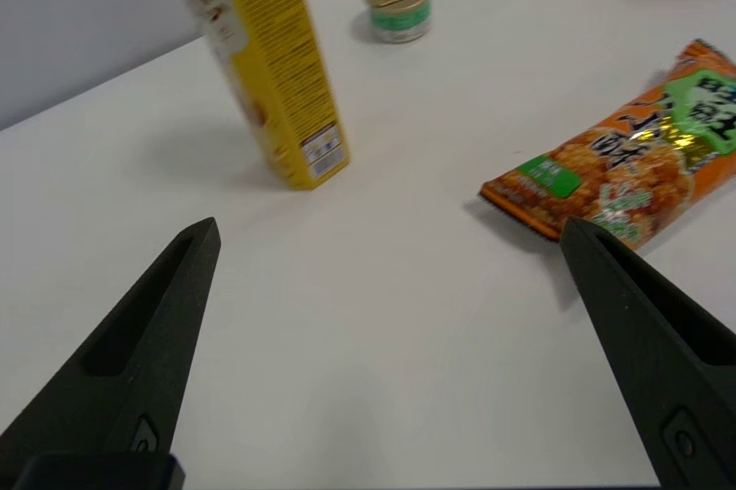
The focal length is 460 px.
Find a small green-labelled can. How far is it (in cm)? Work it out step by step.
Position in the image: (394, 16)
Endpoints: (371, 17), (429, 17)
Size in the image = 429 - 371 = 58 px
Physical size ≈ 5.6 cm
Depth = focal length · physical size / size in the image = 460 · 5.6 / 58 = 44.4 cm
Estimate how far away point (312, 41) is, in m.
0.278
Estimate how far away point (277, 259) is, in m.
0.336
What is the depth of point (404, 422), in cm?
26.2
